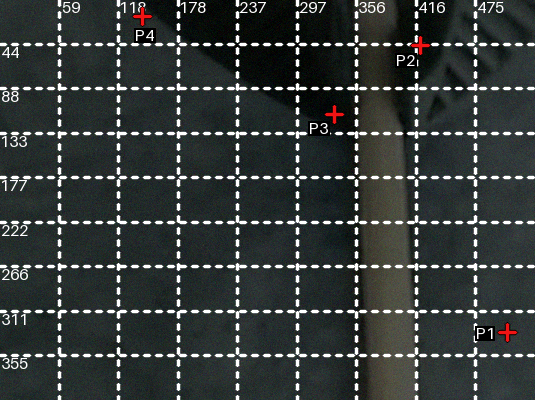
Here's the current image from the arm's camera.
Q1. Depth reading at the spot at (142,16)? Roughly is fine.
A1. Looking through the camera, the spot at (142,16) is about 13 centimetres away.

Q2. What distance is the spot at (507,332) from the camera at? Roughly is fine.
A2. The range from the camera to the spot at (507,332) is 12 centimetres.

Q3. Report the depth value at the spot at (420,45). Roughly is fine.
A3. The range from the camera to the spot at (420,45) is 11 centimetres.

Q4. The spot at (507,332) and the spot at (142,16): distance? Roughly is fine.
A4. A string stretched from the spot at (507,332) to the spot at (142,16) would measure 7 centimetres.

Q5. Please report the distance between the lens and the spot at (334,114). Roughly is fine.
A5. The spot at (334,114) sits 13 centimetres from the camera.

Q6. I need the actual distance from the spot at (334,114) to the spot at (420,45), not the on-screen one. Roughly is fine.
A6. The 3D distance between the spot at (334,114) and the spot at (420,45) comes to 2 centimetres.

